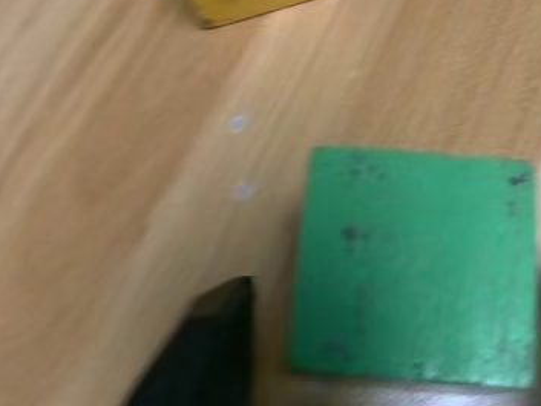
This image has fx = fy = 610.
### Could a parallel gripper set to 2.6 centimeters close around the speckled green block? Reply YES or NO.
NO

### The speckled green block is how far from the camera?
10.2 centimeters

